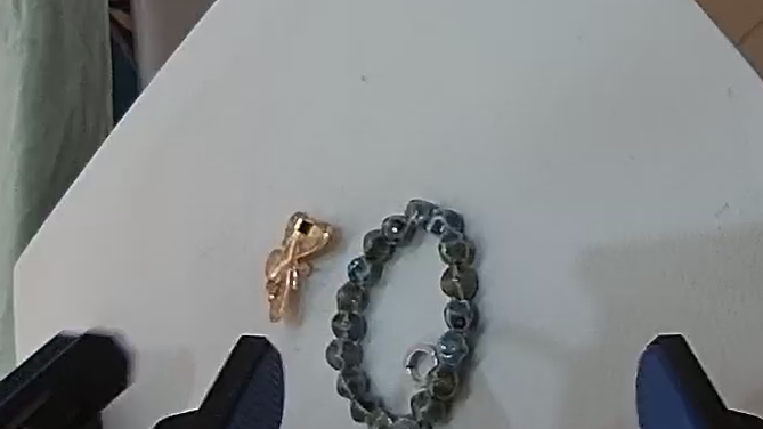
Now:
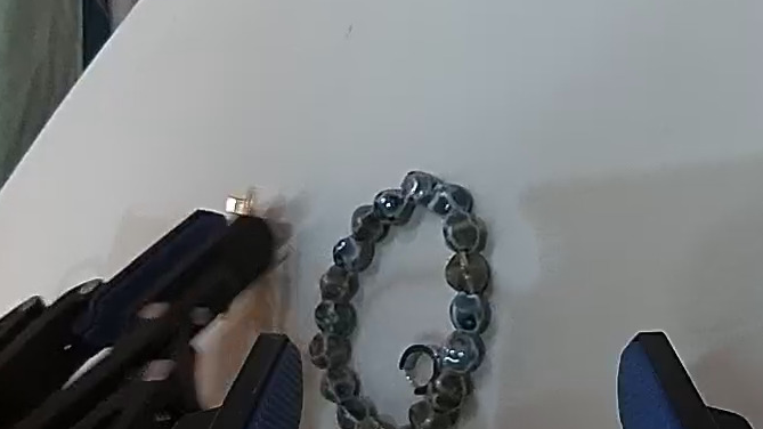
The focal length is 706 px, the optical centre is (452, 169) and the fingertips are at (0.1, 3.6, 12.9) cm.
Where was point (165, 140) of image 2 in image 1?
[197, 186]
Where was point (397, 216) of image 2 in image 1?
[401, 238]
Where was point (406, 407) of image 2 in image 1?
[408, 398]
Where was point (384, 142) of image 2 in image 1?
[390, 170]
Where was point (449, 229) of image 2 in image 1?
[443, 246]
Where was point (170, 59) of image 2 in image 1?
[199, 111]
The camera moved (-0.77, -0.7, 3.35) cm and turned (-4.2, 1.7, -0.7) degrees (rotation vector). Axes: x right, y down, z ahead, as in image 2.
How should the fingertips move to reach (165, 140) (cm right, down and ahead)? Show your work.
In image 1: (197, 186)
Lens distortion: too large to triangulate
Depth ~ 27.2 cm
Right of the camera ~ -11.7 cm
Down from the camera ~ -1.2 cm
From the fingertips = (right, down, depth) - fingertips = (-11.7, -1.2, 27.2) - (0.1, 3.6, 12.9) = (-11.8, -4.8, 14.3) cm
Between the fingers? no
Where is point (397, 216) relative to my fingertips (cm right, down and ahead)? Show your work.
In image 1: (401, 238)
Lens distortion: small
Corrected for the turn = (401, 238) rotated by (4.2, -1.7, 0.7) degrees = (380, 185)
Shift in y = 185 - 216 = -31 px
Pixels from centre = 185 - 169 = 16 px
Depth = (focal length * move down - pixels from centre * move ahead) / shift = (706 * (-0.7) - 16 * 3.35) / (-31) = (-494.2 - 53.6) / (-31) = -547.8 / (-31) = 17.7 cm
Right of the camera = (x - centre x) * depth / focal length = (397 - 452) * 17.7 / 706 = -1.4 cm
Down from the camera = (y - centre y) * depth / focal length = (216 - 169) * 17.7 / 706 = 1.2 cm
From the fingertips = (right, down, depth) - fingertips = (-1.4, 1.2, 17.7) - (0.1, 3.6, 12.9) = (-1.5, -2.4, 4.8) cm
Between the fingers? no
